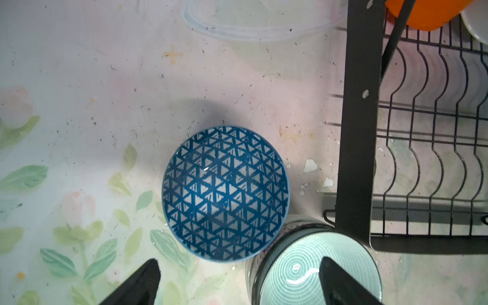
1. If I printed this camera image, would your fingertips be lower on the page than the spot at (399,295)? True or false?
false
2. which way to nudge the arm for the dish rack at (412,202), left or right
right
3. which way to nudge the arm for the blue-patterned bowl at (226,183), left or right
left
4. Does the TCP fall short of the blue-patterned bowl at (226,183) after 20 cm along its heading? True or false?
false
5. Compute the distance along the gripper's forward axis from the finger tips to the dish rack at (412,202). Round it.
0.14 m
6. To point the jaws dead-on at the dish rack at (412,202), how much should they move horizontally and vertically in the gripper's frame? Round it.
right 0.26 m and down 0.08 m
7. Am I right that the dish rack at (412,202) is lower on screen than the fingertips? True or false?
false
